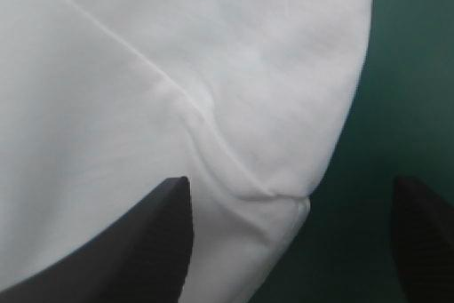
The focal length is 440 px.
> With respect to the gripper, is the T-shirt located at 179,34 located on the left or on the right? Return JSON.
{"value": "left"}
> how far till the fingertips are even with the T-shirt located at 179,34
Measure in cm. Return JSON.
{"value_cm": 4.2}
